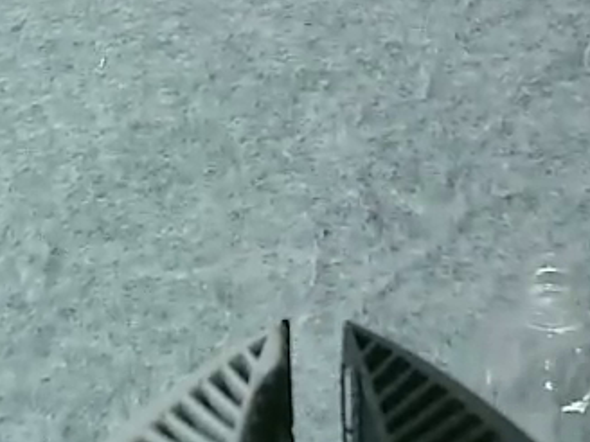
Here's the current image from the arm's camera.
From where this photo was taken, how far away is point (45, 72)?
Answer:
The estimated depth of point (45, 72) from the camera is 39.5 centimeters.
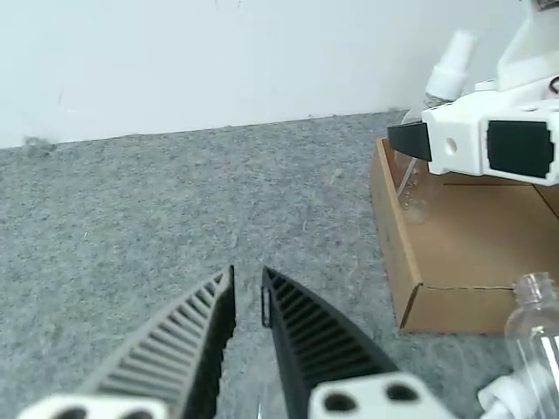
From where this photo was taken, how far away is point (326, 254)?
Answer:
The estimated depth of point (326, 254) from the camera is 31.1 centimeters.
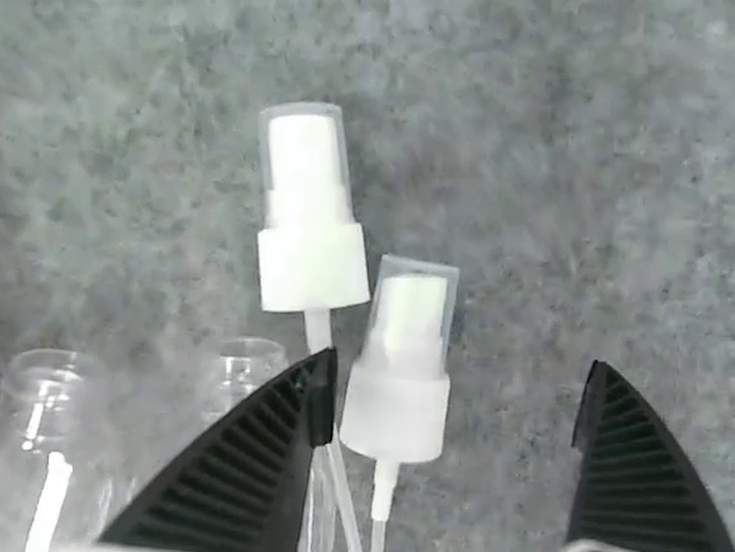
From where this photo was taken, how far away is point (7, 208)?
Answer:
The estimated depth of point (7, 208) from the camera is 15.1 centimeters.
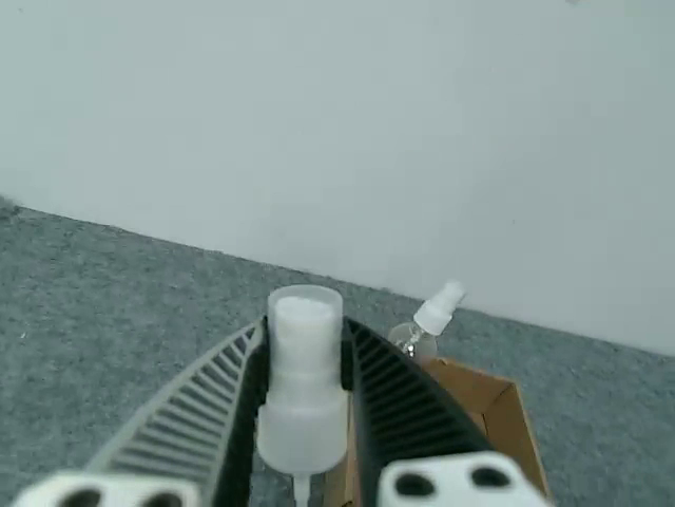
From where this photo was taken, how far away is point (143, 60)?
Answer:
The estimated depth of point (143, 60) from the camera is 43.9 centimeters.
